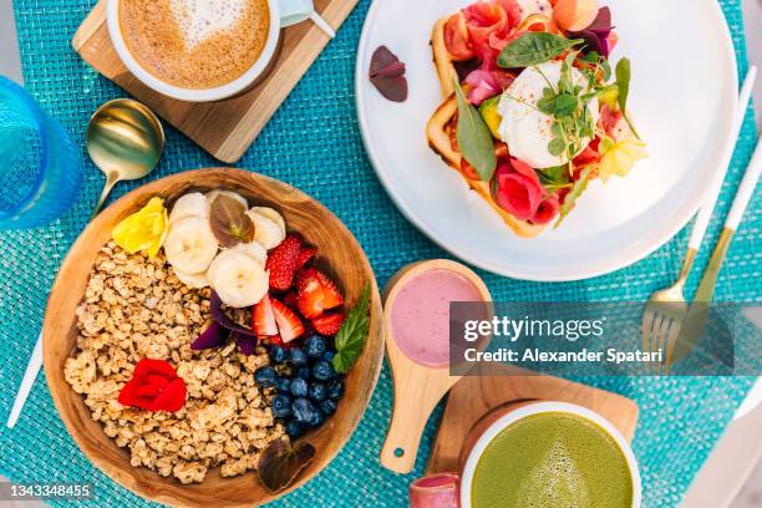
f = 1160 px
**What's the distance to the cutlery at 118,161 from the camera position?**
approx. 71.8 cm

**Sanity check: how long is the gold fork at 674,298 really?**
approx. 21.0 cm

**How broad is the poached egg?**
approx. 6.0 cm

